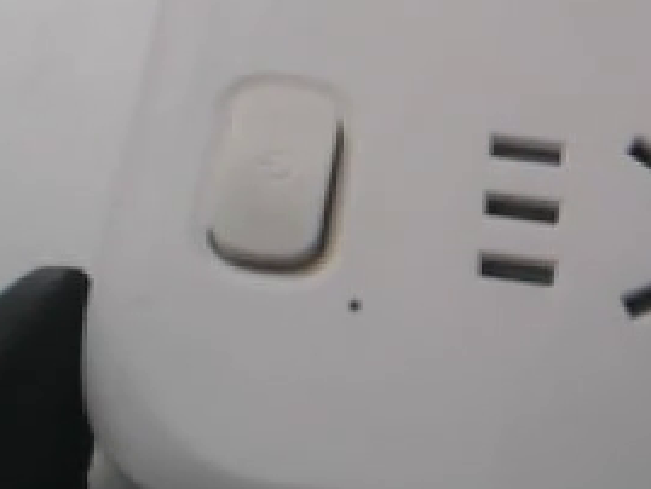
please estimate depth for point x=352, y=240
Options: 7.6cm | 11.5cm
11.5cm
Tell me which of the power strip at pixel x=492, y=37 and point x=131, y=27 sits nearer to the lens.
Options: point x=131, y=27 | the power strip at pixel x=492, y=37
the power strip at pixel x=492, y=37
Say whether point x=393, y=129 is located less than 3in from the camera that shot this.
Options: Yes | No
No
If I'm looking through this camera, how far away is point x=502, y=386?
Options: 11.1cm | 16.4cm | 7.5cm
11.1cm
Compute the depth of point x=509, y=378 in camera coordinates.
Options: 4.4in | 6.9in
4.4in
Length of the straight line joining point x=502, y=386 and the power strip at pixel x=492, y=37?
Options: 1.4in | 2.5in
1.4in
